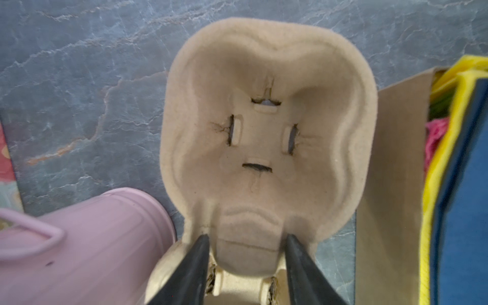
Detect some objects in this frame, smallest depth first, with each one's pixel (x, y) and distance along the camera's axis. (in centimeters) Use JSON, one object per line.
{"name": "pink cloth", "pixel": [436, 128], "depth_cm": 7.2}
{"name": "pink mug", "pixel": [104, 249], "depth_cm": 9.7}

